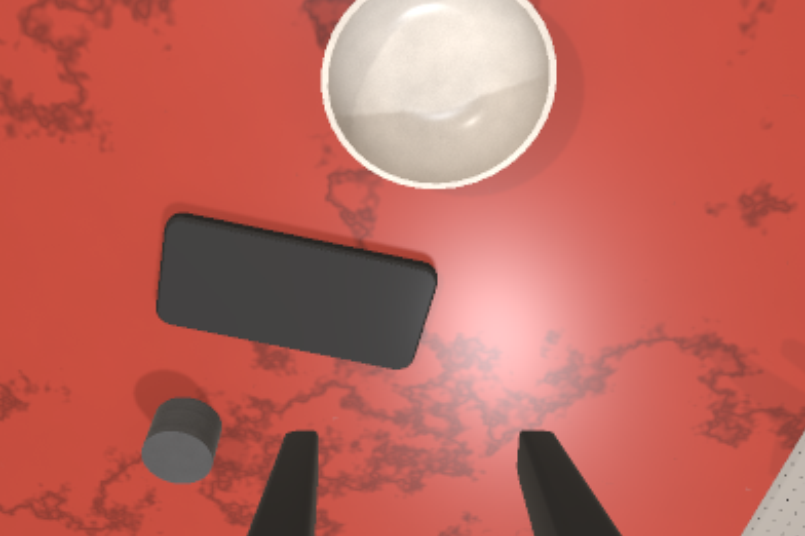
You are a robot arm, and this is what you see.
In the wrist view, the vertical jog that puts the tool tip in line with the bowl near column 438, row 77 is 0.007 m up.
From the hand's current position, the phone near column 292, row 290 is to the left.
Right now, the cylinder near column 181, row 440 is 0.376 m from the gripper tips.
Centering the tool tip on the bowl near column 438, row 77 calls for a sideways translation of 0.031 m right.
